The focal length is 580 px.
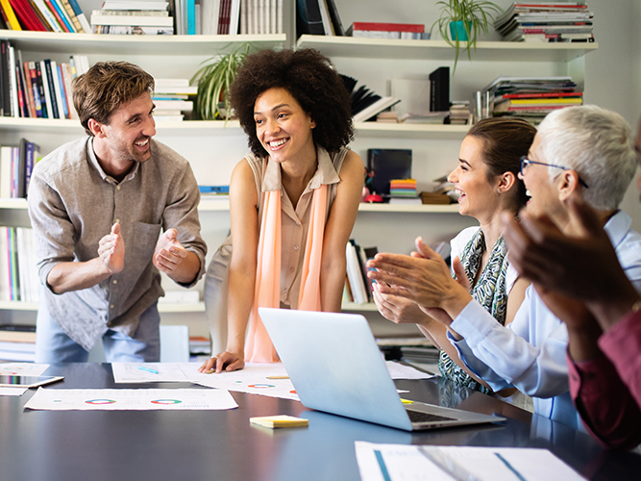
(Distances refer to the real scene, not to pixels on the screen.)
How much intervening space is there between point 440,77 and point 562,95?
2.06ft

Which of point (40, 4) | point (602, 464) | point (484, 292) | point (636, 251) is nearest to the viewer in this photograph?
point (602, 464)

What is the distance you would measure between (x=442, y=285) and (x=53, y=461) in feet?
2.35

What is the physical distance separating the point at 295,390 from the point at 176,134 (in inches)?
87.1

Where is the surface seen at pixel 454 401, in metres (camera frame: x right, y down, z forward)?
(0.28, 0.34, 1.22)

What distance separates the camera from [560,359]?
1.07 m

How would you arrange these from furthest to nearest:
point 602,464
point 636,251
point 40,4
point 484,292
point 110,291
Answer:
point 40,4 → point 110,291 → point 484,292 → point 636,251 → point 602,464

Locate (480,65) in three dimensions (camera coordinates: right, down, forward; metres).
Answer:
(0.88, -0.97, 3.21)

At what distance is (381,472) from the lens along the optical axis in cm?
71

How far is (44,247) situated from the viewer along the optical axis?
1.95 m

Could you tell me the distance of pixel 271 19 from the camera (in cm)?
289

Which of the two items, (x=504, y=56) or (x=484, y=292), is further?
(x=504, y=56)

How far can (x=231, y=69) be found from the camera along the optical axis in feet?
9.21

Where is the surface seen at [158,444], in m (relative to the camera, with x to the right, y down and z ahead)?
(-0.24, 0.30, 0.85)

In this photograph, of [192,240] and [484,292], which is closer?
[484,292]

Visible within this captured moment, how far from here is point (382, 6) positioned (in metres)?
3.18

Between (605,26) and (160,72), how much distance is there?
243 cm

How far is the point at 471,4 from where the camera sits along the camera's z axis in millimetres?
2881

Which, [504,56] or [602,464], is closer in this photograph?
[602,464]

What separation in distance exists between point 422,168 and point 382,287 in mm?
2093

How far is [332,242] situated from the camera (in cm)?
199

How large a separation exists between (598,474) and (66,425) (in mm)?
802

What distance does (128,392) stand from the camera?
1224 millimetres
